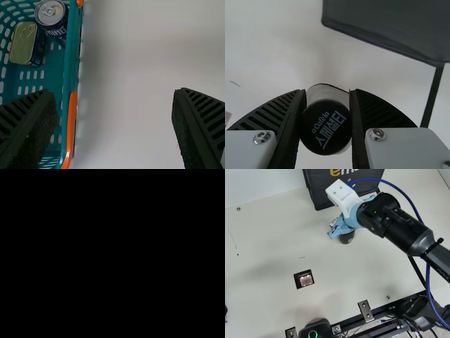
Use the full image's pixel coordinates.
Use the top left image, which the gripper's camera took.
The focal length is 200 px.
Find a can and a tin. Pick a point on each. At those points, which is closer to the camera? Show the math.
Can: at (51, 12), depth ≈ 33.6 cm
Tin: at (23, 42), depth ≈ 44.6 cm
Depths: 33.6 < 44.6
Closer: can
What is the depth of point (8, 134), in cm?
7.9
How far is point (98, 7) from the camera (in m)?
0.34
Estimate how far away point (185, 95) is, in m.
0.11
